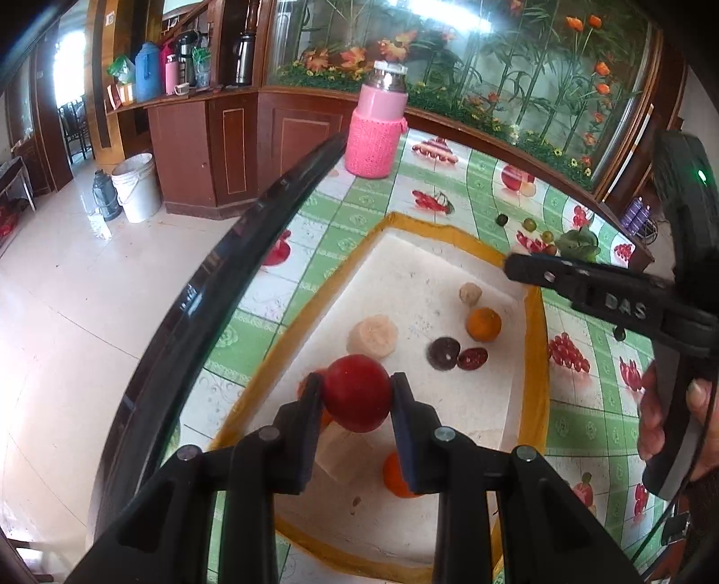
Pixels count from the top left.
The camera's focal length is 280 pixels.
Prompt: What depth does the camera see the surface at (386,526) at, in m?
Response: about 0.137 meters

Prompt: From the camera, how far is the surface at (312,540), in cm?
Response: about 11.9 centimeters

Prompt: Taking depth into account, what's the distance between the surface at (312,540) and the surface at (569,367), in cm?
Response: about 31.0 centimeters

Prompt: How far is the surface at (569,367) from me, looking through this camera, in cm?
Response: about 24.5 centimeters

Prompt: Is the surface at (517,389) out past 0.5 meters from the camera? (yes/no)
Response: no

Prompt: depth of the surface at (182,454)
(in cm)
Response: about 6.1 centimeters

